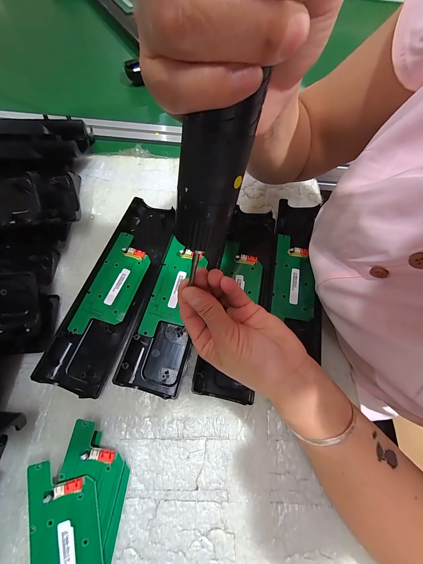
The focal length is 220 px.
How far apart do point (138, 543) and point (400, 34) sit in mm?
443

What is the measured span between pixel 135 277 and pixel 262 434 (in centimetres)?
22.7

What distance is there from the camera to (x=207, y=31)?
0.069m

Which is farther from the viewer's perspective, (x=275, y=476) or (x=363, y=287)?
(x=275, y=476)

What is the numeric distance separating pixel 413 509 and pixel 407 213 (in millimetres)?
217

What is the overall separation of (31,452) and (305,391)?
268 millimetres

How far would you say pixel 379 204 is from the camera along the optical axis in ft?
0.504

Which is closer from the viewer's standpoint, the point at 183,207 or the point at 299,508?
the point at 183,207

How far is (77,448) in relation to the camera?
0.676 ft

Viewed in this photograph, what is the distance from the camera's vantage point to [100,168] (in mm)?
355

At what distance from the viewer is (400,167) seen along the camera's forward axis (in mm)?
159

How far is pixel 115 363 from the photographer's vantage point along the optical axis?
24.9 cm

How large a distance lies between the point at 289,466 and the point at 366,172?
0.279 metres

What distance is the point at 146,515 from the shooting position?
20.1 cm

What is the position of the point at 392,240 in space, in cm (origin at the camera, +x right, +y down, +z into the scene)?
(12.0, -2.7, 15.0)

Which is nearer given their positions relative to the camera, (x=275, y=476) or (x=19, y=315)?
(x=275, y=476)

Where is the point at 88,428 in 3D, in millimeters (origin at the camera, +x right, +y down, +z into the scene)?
(-119, 142, 211)

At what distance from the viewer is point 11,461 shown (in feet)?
0.690

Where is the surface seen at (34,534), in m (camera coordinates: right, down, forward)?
(-0.149, 0.213, 0.182)

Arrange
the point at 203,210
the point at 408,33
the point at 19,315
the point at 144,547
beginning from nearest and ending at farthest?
the point at 203,210 < the point at 408,33 < the point at 144,547 < the point at 19,315

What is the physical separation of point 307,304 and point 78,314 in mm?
275

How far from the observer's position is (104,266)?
28.2 centimetres

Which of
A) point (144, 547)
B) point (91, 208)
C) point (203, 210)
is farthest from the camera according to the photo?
point (91, 208)
